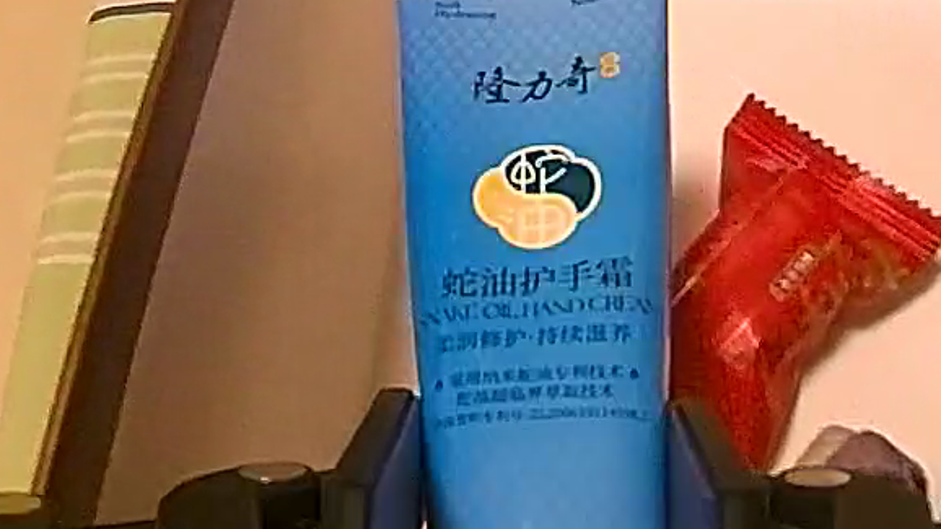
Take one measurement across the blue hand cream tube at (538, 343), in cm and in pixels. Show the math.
Actual size: about 3.0 cm
Endpoints: (416, 344), (665, 342)
Size in the image = sqrt((665 - 416)^2 + (344 - 342)^2) = 249 px
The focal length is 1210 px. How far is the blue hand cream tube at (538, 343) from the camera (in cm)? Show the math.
Depth = focal length * actual size / size in the image = 1210 * 3.0 / 249 = 14.6 cm
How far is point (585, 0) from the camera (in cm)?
16.1
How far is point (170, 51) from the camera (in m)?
0.149
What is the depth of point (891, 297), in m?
0.244
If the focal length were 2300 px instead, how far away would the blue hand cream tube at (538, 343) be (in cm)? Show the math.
Depth = focal length * actual size / size in the image = 2300 * 3.0 / 249 = 27.7 cm
